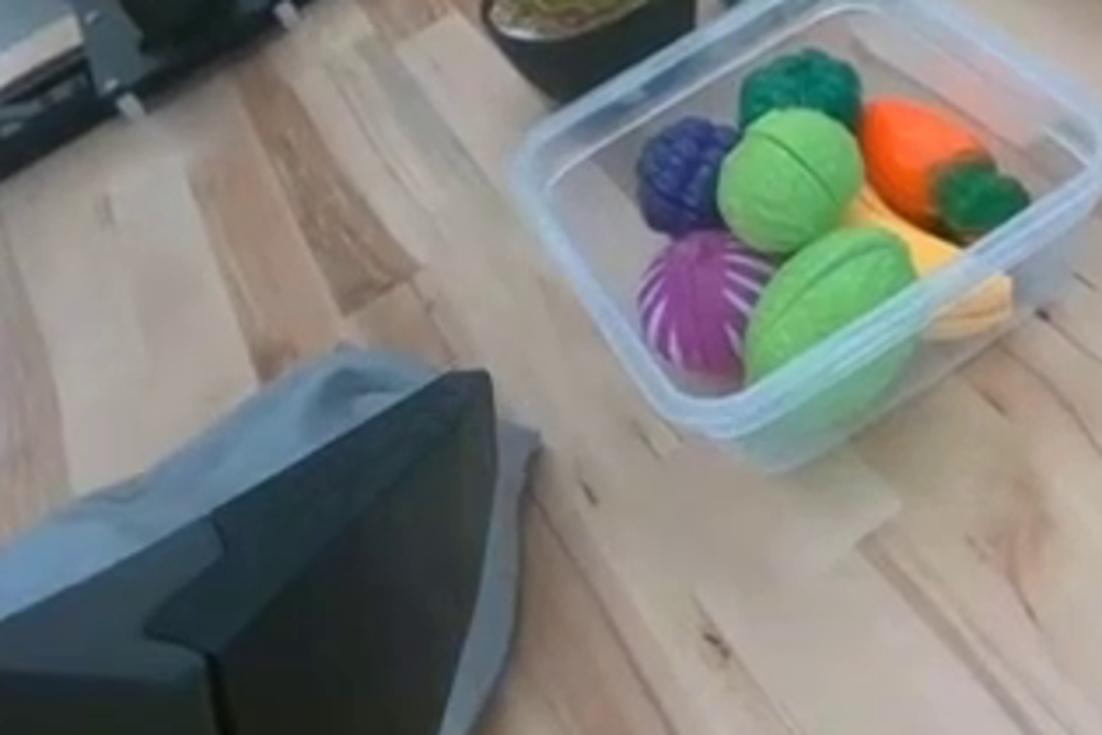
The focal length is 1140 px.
[INFO] the toy at column 792, row 173 - width: 4.5 cm
